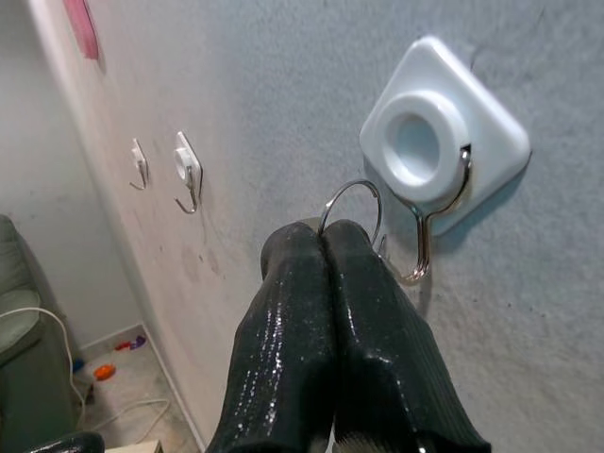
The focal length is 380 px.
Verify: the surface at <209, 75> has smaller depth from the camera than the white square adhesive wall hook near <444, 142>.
no

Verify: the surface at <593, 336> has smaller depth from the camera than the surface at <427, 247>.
yes

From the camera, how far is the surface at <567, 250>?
83 millimeters

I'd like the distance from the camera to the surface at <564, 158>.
78 millimeters

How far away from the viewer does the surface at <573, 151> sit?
76 millimeters

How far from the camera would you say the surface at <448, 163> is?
92 millimeters

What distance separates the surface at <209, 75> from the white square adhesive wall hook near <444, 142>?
171 millimeters

